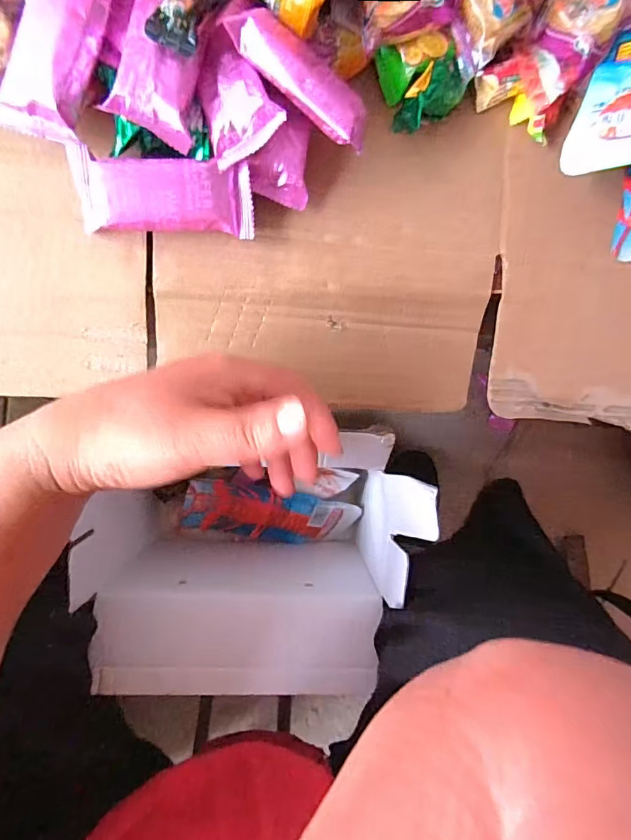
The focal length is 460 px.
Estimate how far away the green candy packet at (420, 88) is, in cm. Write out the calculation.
Endpoints: (409, 40), (435, 121)
Real span ~ 5.3 cm
Apparent span = sqrt((435 - 409)**2 + (121 - 40)**2) = 85 px
Depth = focal length * real span / apparent span = 460 * 5.3 / 85 = 28.7 cm
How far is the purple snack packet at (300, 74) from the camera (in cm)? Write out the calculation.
Endpoints: (228, 7), (362, 135)
Real span ~ 9.8 cm
Apparent span = sqrt((362 - 228)**2 + (135 - 7)**2) = 185 px
Depth = focal length * real span / apparent span = 460 * 9.8 / 185 = 24.4 cm
